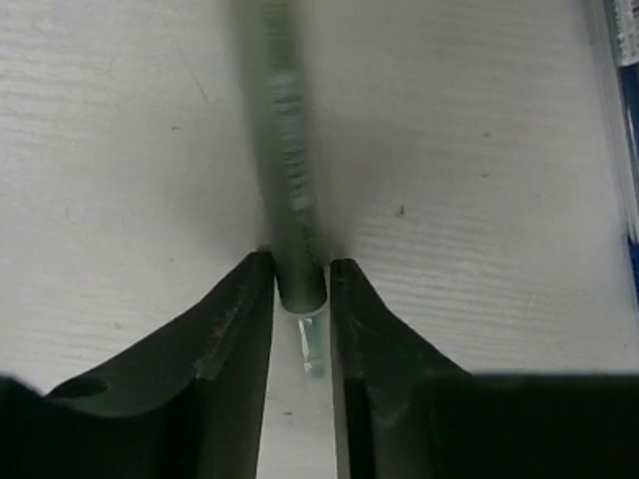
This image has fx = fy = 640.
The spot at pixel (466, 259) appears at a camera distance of 14.9 cm.
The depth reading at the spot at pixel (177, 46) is 11.6 cm.
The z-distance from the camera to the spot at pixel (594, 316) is 16.2 cm.
